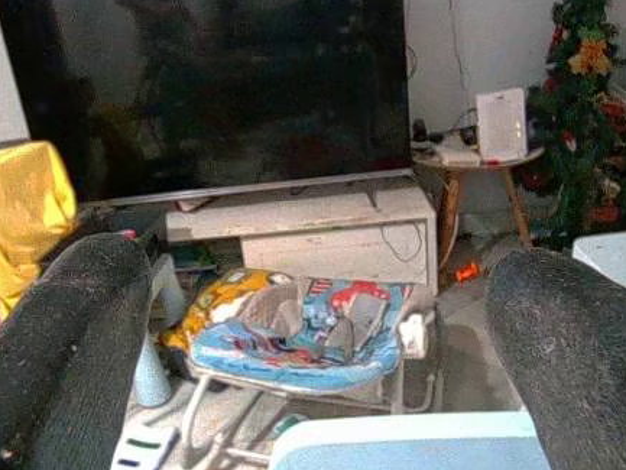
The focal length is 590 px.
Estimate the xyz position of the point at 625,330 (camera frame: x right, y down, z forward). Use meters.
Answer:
(0.038, 0.012, 0.073)

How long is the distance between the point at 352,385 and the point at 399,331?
17.7 cm

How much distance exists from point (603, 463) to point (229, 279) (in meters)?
1.546

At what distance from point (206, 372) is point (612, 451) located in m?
0.933

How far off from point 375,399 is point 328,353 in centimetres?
27.8

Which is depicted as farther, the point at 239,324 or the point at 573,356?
the point at 239,324

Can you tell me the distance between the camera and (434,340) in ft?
4.658

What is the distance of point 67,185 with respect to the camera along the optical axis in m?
1.487

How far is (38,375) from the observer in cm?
6.2

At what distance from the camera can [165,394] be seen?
1399mm

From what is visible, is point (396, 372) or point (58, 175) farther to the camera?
point (58, 175)

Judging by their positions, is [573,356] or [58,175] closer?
[573,356]

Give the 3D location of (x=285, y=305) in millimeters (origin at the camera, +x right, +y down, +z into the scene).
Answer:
(-66, 164, 1362)

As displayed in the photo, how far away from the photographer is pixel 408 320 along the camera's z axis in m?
1.116

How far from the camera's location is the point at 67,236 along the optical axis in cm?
149.1

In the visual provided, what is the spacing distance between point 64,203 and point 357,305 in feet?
2.590

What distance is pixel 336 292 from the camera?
1429 millimetres

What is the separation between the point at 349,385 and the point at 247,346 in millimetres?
261

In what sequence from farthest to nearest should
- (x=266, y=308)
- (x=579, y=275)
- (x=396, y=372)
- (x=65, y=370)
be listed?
(x=266, y=308) > (x=396, y=372) > (x=579, y=275) > (x=65, y=370)

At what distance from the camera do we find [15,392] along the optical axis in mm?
59

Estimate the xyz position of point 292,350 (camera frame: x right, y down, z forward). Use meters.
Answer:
(-0.045, 0.241, 1.227)

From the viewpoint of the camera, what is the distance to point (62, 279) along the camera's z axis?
7.8cm

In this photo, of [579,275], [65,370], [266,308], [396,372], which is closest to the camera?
[65,370]
